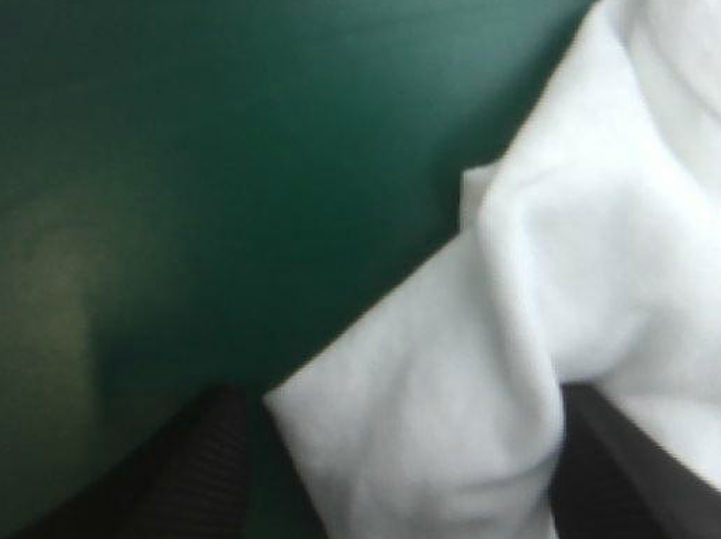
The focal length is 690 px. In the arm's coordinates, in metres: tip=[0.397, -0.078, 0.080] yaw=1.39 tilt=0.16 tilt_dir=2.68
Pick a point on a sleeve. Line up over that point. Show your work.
Sleeve: pixel (432, 469)
Going straight down, the gripper lands at: (406, 432)
Offset right in the image: about 0.003 m
Offset up in the image: about 0.000 m
Image right, in the arm's axes = (cos(yaw), sin(yaw)) = (cos(1.39), sin(1.39)) = (0.180, 0.984)
Image up, in the arm's axes = (-sin(yaw), cos(yaw)) = (-0.984, 0.180)
Move = offset right * image right + offset up * image up = 0.003 * (0.180, 0.984) + 0.000 * (-0.984, 0.180) = (0.001, 0.003) m
Goal = tip + move = (0.397, -0.078) + (0.001, 0.003) = (0.398, -0.075) m
Length of the move = sqrt(0.001^2 + 0.003^2) = 0.003 m
Already lined up (within 0.02 m)? 0.003 < 0.02, so yes
